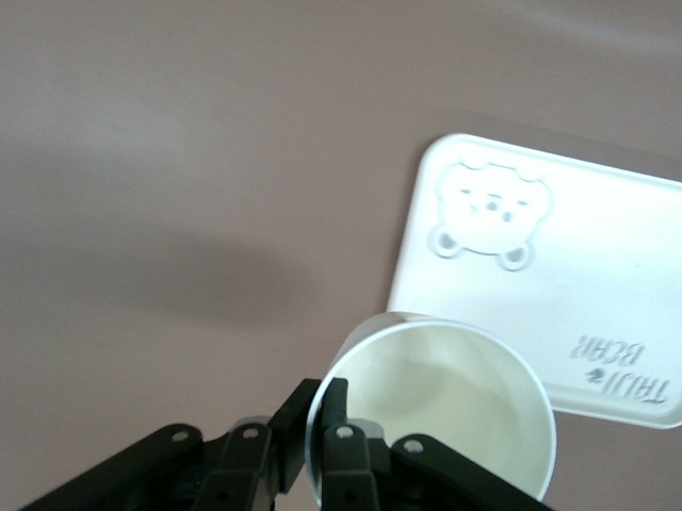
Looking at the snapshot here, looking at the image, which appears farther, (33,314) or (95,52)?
(33,314)

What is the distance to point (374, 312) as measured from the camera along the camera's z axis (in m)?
0.367

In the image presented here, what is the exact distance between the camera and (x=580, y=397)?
385 mm

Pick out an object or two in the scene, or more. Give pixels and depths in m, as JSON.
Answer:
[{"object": "cup", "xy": [448, 416], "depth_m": 0.192}]

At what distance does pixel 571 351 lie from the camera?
1.239 feet

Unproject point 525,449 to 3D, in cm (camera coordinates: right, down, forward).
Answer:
(6.8, 7.1, 15.3)

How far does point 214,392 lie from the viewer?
372 millimetres

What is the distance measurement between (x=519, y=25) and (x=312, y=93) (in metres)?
0.178

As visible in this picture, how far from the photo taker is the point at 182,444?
109 mm

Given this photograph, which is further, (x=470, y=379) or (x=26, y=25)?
(x=26, y=25)

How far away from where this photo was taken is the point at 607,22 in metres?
0.338

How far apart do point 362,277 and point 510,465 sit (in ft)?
0.722

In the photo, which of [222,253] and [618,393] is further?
[618,393]

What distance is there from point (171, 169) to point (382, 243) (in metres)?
0.187

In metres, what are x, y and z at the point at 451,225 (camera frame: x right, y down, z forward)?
(0.092, -0.030, 0.354)

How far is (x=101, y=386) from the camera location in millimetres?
367

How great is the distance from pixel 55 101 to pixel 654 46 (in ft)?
1.619

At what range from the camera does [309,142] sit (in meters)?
0.342
